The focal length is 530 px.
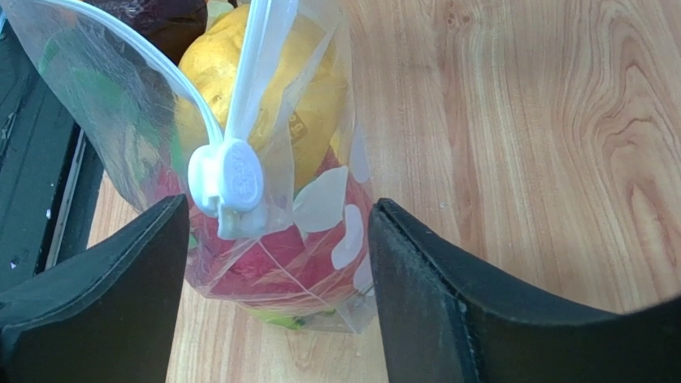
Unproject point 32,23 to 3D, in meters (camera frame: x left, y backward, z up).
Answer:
(0.097, -0.150, 0.053)

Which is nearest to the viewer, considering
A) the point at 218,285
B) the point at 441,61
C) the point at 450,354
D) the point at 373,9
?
the point at 450,354

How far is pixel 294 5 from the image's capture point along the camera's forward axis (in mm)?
124

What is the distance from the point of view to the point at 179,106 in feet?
0.44

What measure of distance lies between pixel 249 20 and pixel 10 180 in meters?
0.38

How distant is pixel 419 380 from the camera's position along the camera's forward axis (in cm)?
9.9

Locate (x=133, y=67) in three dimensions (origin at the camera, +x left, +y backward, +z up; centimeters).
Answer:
(5.8, -13.8, 3.5)

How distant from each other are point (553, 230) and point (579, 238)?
0.045 ft

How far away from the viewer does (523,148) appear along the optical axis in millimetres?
341

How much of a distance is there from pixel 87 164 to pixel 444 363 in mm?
388

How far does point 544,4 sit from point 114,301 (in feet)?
1.24

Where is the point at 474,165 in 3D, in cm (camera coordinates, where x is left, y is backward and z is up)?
(-8.3, -34.2, 1.7)

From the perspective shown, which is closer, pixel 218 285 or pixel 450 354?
pixel 450 354

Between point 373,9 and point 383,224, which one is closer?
point 383,224

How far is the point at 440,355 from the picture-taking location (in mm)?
87

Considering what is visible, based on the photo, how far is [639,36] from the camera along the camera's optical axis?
358 millimetres

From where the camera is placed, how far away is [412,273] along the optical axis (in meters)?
0.10

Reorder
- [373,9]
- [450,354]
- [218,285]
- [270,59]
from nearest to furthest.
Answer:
[450,354], [270,59], [218,285], [373,9]

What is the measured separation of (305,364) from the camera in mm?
311

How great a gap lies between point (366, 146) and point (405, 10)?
0.12 m

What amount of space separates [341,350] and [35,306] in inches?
10.03

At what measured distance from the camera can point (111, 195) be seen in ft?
1.25

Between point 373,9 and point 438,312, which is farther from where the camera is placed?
point 373,9
